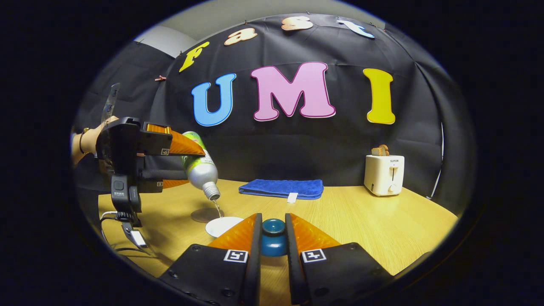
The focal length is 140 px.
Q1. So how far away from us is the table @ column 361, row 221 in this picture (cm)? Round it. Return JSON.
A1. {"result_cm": 24}

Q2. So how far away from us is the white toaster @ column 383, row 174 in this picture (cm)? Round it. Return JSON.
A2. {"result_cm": 34}

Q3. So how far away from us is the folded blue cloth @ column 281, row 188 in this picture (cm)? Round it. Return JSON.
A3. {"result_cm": 56}

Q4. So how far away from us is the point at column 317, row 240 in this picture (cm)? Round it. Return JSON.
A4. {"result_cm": 8}

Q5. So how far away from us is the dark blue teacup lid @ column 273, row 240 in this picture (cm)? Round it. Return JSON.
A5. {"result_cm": 10}

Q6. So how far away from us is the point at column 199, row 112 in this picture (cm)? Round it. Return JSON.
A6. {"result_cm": 74}

